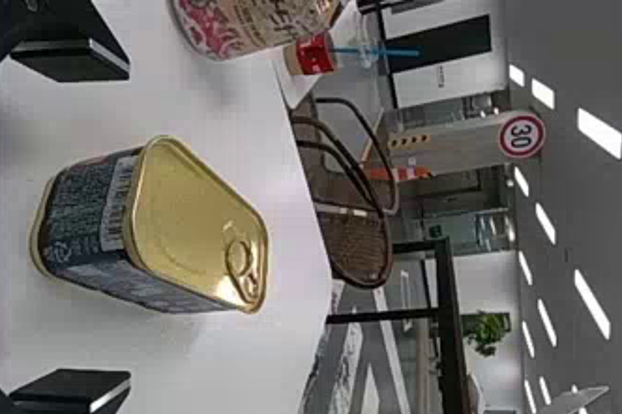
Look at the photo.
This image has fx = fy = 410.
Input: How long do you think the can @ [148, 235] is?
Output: 4.2 in
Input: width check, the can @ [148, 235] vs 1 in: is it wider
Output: Yes
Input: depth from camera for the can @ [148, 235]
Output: 5.6 in
